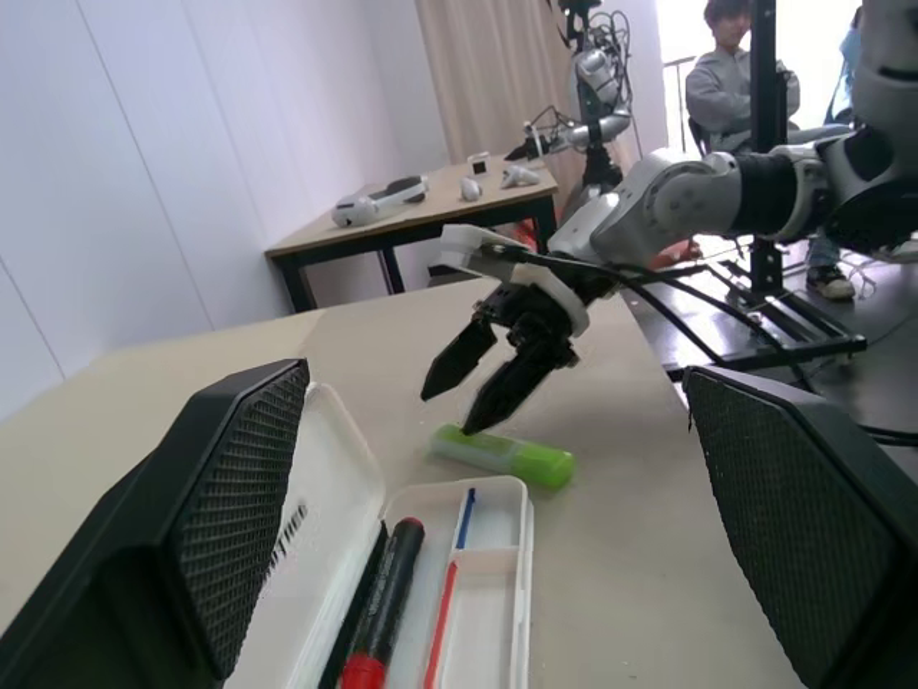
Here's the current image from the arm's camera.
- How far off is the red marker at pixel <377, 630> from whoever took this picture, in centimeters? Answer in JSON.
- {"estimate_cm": 24.6}
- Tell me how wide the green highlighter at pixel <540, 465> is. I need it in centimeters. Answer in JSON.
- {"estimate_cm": 2.2}
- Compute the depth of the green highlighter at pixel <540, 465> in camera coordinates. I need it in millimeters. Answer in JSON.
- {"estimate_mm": 327}
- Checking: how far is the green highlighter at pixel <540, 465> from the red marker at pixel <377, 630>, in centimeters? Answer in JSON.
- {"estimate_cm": 12.8}
